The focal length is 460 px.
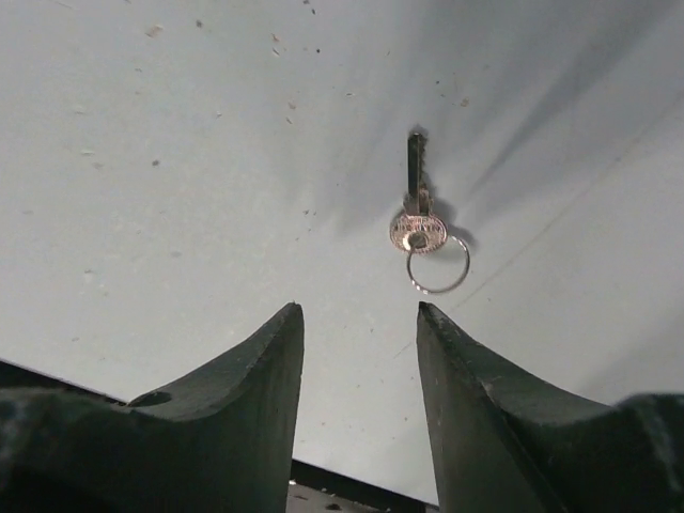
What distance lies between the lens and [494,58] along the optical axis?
12.5cm

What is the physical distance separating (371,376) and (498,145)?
11.5 cm

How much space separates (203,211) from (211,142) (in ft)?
0.081

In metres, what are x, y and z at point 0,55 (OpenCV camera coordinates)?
(-0.091, -0.054, 0.125)

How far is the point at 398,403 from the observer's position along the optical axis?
21.8 cm

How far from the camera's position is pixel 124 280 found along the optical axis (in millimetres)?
172

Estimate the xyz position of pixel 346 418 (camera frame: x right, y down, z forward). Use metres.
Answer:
(0.003, 0.079, 0.225)

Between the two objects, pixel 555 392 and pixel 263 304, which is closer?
pixel 555 392

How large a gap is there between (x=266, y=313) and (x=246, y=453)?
0.110 m

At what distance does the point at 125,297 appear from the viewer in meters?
0.176

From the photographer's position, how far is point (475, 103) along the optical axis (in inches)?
5.22

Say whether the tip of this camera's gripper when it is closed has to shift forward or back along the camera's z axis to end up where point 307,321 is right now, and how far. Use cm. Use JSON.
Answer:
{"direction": "forward", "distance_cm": 3.5}

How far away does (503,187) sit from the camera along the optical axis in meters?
0.149

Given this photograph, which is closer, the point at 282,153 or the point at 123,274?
the point at 282,153

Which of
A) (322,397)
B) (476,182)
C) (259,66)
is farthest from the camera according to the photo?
(322,397)

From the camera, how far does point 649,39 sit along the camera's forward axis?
0.400ft

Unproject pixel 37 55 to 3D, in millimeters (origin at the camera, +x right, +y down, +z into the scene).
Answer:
(-81, -54, 125)

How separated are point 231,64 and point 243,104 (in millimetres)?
11

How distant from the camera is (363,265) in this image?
0.552ft

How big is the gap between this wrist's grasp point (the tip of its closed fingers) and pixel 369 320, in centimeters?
3.7

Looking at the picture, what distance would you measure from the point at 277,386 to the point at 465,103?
9.4cm

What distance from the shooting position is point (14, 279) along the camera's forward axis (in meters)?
0.171

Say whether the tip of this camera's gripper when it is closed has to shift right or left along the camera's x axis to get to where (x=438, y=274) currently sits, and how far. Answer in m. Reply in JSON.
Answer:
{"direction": "right", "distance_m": 0.030}

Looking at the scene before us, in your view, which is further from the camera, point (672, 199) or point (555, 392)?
point (672, 199)

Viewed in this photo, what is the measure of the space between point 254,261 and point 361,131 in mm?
61

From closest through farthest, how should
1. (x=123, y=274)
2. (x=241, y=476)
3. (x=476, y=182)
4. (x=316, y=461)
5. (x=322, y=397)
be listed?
(x=241, y=476)
(x=476, y=182)
(x=123, y=274)
(x=322, y=397)
(x=316, y=461)

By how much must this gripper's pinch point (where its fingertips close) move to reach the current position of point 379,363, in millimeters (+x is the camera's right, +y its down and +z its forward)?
(11, 29, 51)
